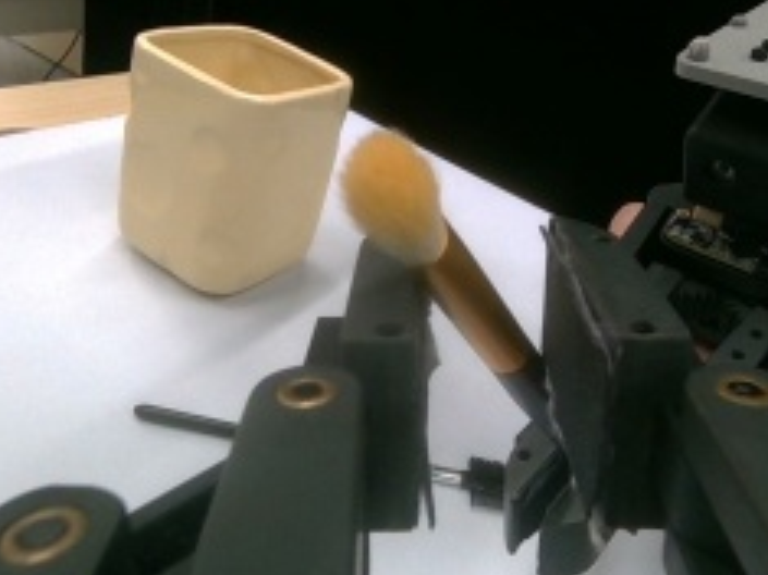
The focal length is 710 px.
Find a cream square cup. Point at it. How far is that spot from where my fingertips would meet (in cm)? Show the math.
Where the fingertips would meet: pixel (479, 283), depth ≈ 11.4 cm
Cream square cup: pixel (236, 99), depth ≈ 29.4 cm
Forward = object depth − fingertip depth = 29.4 − 11.4 = 18.0 cm
Right of the fingertips ≈ -8.5 cm
Down from the fingertips ≈ -6.4 cm
Total distance = √(forward² + right² + down²) = √(18.0² + (-8.5)² + (-6.4)²) = 20.9 cm
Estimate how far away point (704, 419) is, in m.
0.065
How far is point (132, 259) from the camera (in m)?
0.358
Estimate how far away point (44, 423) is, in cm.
26.2
